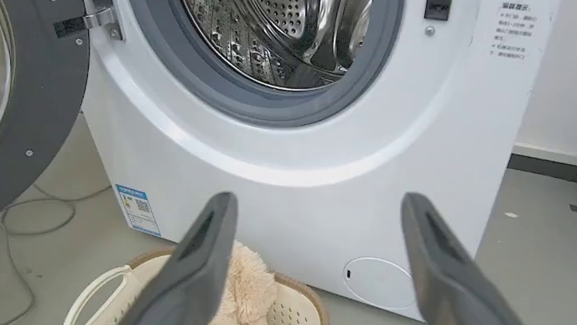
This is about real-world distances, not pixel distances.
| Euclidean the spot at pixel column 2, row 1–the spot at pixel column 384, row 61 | 409 mm |
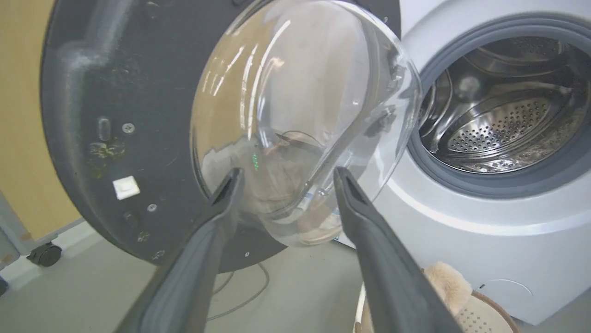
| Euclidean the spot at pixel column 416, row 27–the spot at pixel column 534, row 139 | 568 mm |
